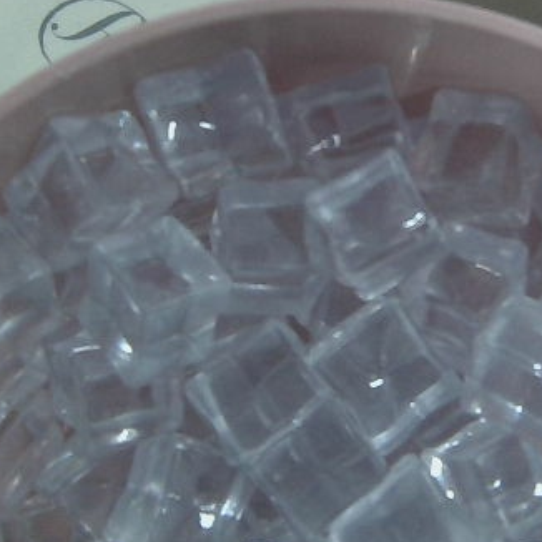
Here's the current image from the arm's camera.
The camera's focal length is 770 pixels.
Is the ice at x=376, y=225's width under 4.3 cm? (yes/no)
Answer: Yes.
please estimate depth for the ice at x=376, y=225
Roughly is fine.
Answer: From the lens, the ice at x=376, y=225 is about 16 cm away.
